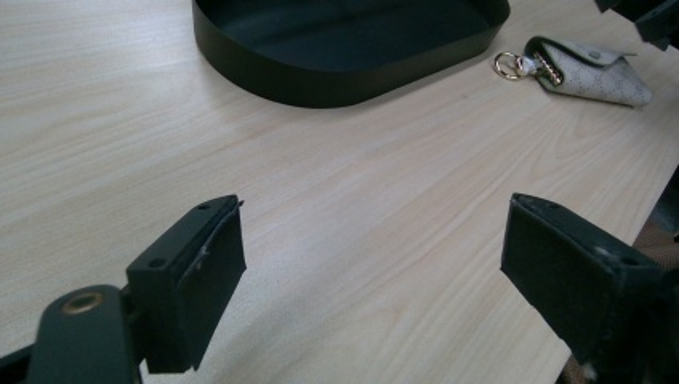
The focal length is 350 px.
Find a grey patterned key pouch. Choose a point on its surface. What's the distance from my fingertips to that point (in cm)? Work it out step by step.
Where the fingertips would meet: at (369, 215), depth ≈ 11.4 cm
Grey patterned key pouch: at (578, 69), depth ≈ 29.7 cm
Ahead = object depth − fingertip depth = 29.7 − 11.4 = 18.3 cm
Right of the fingertips ≈ 19.6 cm
Down from the fingertips ≈ -11.3 cm
Total distance = √(ahead² + right² + down²) = √(18.3² + 19.6² + (-11.3)²) = 29.1 cm
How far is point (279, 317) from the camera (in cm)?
14.7
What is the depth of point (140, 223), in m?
0.156
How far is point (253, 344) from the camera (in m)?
0.139
